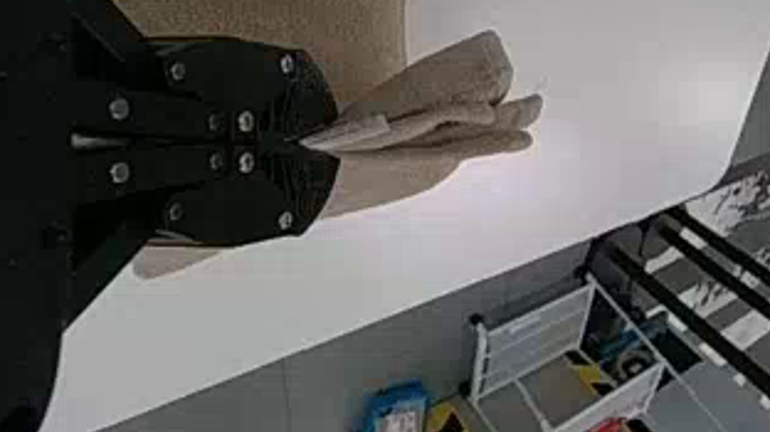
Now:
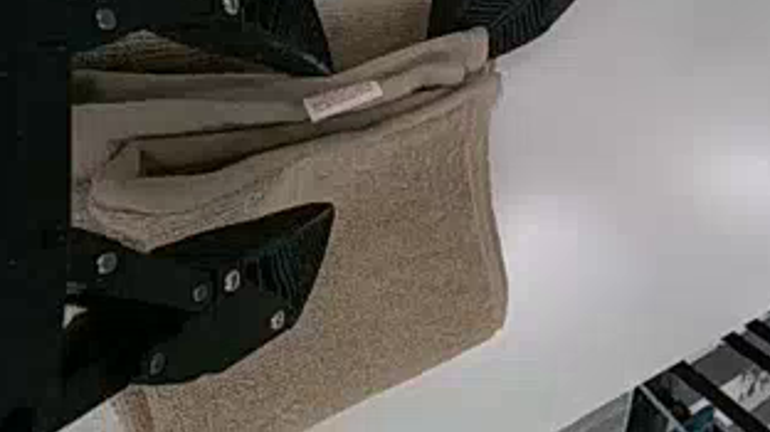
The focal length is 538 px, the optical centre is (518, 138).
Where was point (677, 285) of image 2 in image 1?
[611, 156]
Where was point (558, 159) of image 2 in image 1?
[494, 16]
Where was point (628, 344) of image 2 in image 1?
[562, 206]
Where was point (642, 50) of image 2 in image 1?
out of view
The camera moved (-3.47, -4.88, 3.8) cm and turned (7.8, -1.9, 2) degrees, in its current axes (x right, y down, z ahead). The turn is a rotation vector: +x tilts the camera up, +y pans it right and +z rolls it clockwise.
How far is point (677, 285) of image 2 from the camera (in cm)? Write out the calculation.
Match in image 1: (611, 156)
Lens distortion: small
Without the rotation = (611, 156) rotated by (-7.8, 1.9, -2) degrees = (633, 227)
Shift in y = 227 - 285 = -58 px
Pixels from centre = 227 - 138 = 89 px
Depth = (focal length × move down - pixels from centre × move ahead) / shift = (538 × (-4.88) - 89 × 3.8) / (-58) = (-2625.44 - 338.2) / (-58) = -2963.64 / (-58) = 51.1 cm
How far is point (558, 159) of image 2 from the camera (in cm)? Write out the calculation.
Match in image 1: (494, 16)
Lens distortion: small
Without the rotation = (494, 16) rotated by (-7.8, 1.9, -2) degrees = (509, 92)
Shift in y = 92 - 159 = -67 px
Pixels from centre = 92 - 138 = -46 px
Depth = (focal length × move down - pixels from centre × move ahead) / shift = (538 × (-4.88) - (-46) × 3.8) / (-67) = (-2625.44 - (-174.8)) / (-67) = -2450.64 / (-67) = 36.6 cm
